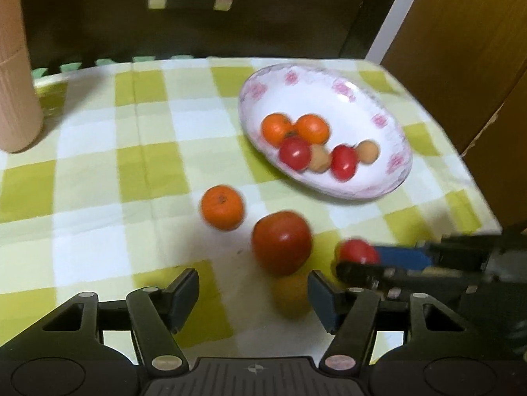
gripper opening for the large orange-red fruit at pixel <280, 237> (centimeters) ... 4.0
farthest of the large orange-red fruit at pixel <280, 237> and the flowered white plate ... flowered white plate
